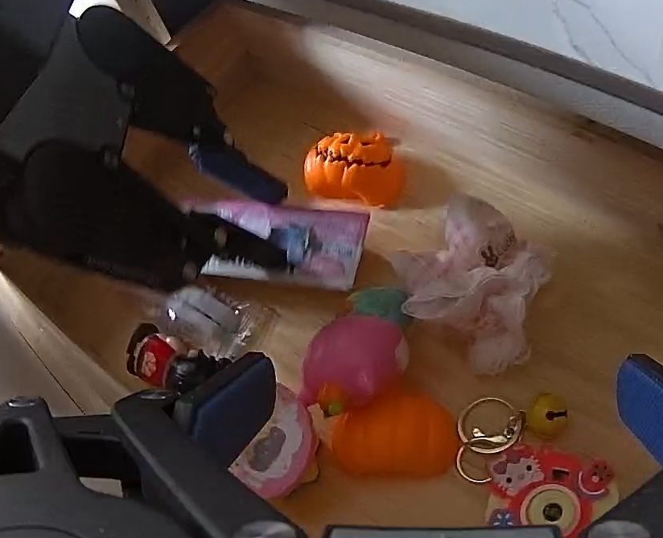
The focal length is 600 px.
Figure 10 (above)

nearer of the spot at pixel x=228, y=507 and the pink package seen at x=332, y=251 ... spot at pixel x=228, y=507
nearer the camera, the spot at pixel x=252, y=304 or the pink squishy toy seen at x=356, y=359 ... pink squishy toy seen at x=356, y=359
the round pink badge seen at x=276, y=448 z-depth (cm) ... 26.0
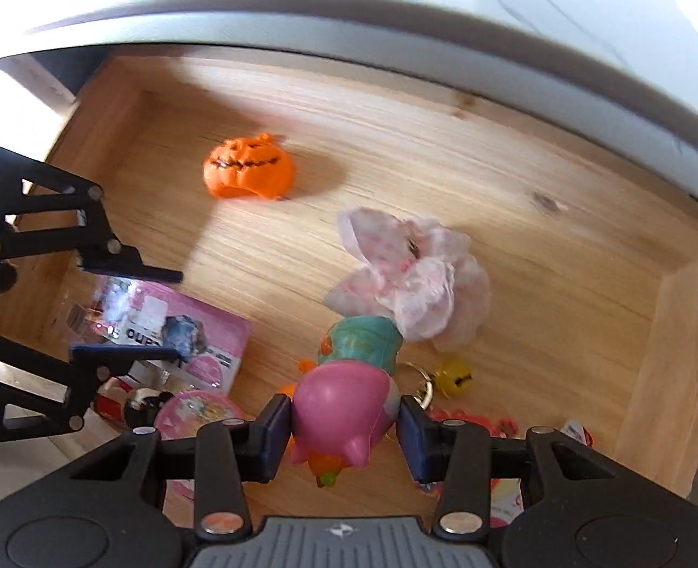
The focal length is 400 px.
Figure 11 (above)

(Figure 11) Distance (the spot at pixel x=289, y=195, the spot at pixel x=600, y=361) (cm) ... 21.2
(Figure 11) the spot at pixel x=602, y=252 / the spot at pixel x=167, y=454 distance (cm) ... 23.9
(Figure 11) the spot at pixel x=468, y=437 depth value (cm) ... 8.9
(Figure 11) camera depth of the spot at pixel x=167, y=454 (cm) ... 8.1
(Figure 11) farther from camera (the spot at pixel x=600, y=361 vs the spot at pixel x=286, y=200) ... spot at pixel x=286, y=200
